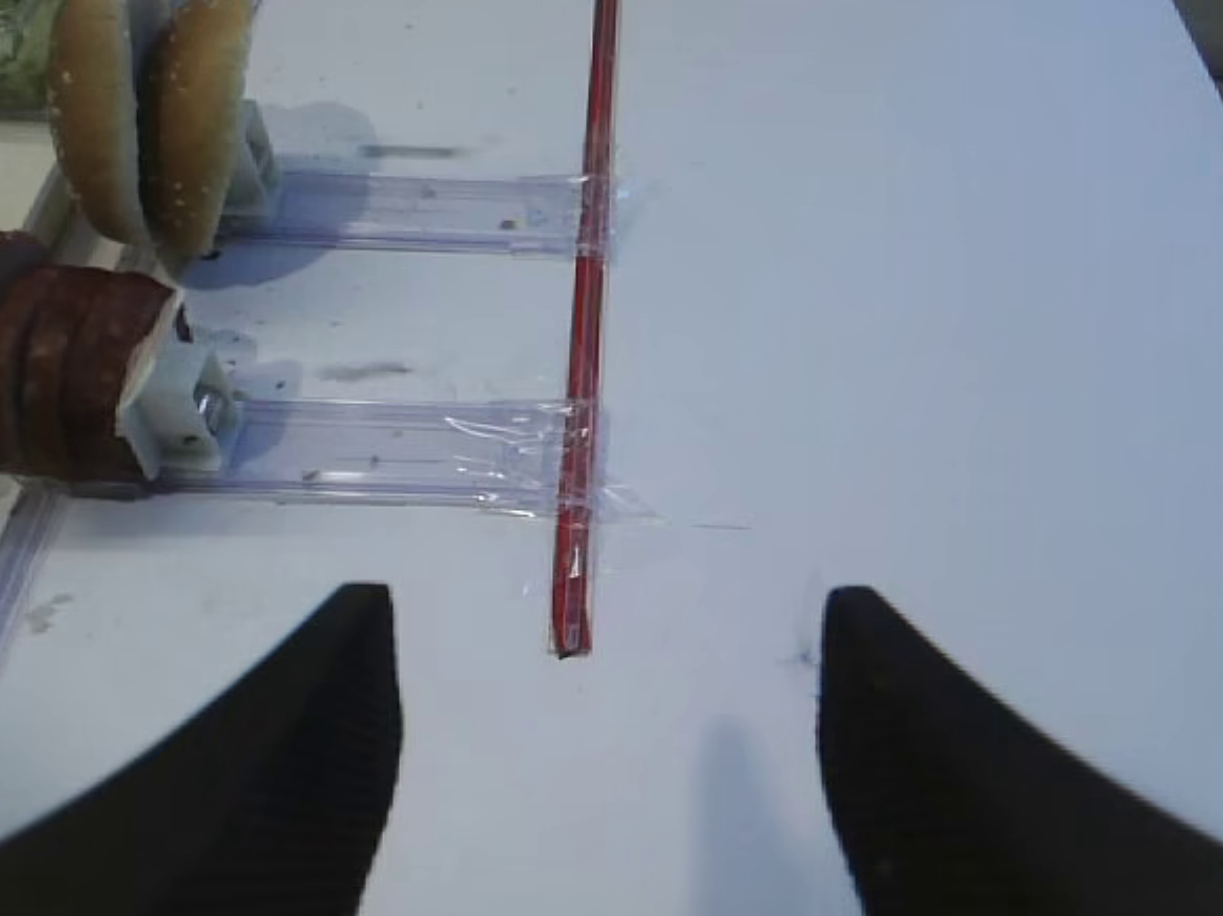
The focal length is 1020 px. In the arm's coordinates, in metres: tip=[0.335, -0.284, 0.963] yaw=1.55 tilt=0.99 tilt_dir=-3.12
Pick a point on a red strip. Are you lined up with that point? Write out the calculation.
Red strip: pixel (597, 158)
Where the gripper would land if it went straight down: (647, 900)
Error right in the image ≈ -0.016 m
Error up in the image ≈ 0.273 m
Image right, in the arm's axes = (cos(yaw), sin(yaw)) = (cos(1.55), sin(1.55)) = (0.021, 1.000)
Image up, in the arm's axes = (-sin(yaw), cos(yaw)) = (-1.000, 0.021)
Move = error right · image right + error up · image up = -0.016 · (0.021, 1.000) + 0.273 · (-1.000, 0.021) = (-0.273, -0.010) m
Goal = tip + move = (0.335, -0.284) + (-0.273, -0.010) = (0.062, -0.294) m
Length of the move = √((-0.273)² + (-0.010)²) = 0.273 m
Lined up (within 0.02 m)? 0.273 ≥ 0.02, so no
